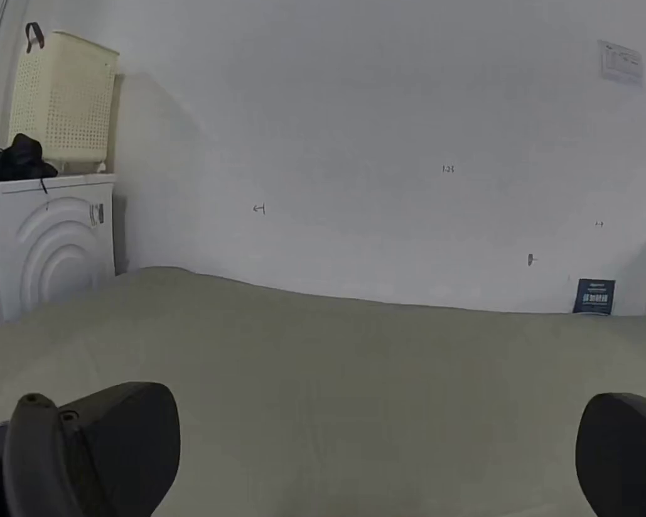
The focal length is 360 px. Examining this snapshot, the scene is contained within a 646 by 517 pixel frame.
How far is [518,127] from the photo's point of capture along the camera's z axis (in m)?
1.00

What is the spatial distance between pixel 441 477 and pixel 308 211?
93.2 centimetres

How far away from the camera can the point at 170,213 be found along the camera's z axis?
1320mm

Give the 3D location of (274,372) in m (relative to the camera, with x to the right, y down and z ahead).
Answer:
(-0.103, 0.230, 0.699)

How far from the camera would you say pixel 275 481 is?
0.43 metres

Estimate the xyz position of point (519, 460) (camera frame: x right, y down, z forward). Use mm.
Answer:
(288, 324, 440)

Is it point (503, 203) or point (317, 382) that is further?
point (503, 203)

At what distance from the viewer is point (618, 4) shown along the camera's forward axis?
788mm

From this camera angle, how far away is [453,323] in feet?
3.24

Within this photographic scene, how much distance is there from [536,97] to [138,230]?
1.60m

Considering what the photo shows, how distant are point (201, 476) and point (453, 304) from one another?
980 mm

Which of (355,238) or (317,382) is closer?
(317,382)

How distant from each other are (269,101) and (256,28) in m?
0.29

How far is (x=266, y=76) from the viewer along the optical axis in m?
1.14

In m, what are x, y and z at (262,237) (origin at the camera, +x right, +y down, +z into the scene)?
(-0.217, -0.073, 1.257)

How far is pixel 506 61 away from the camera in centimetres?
96.0

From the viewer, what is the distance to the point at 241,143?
120.6 cm

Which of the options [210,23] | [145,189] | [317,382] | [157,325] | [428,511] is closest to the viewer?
[428,511]

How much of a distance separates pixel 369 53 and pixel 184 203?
2.846 feet

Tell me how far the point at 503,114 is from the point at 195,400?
1172mm

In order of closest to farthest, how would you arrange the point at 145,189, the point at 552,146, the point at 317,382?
the point at 317,382, the point at 552,146, the point at 145,189

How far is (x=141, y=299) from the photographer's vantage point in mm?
982

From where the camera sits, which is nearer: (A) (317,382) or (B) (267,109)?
(A) (317,382)
